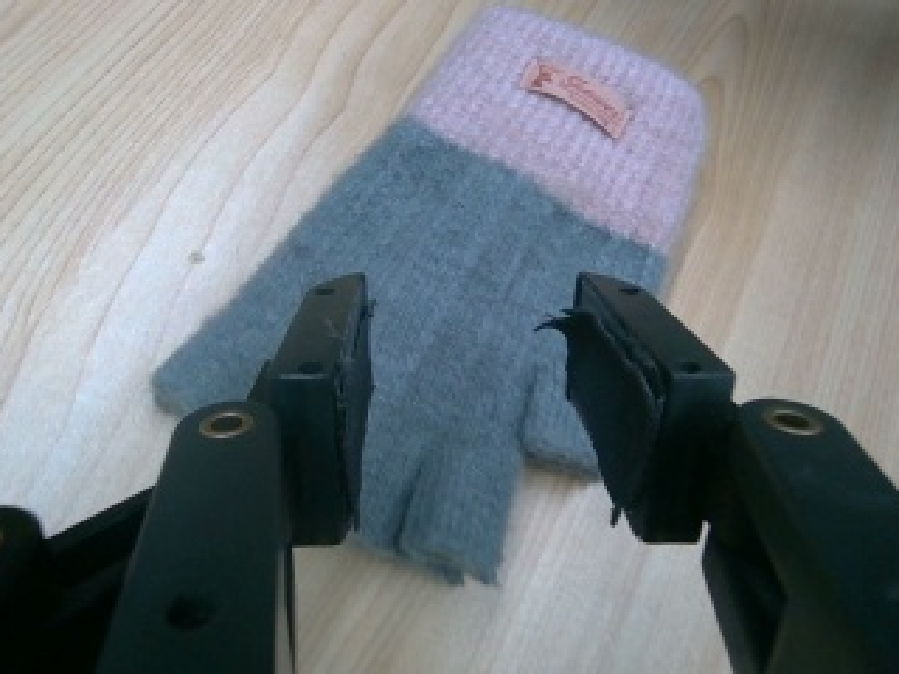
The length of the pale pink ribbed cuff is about 7.7 cm.
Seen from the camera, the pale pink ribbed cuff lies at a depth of 16.6 cm.
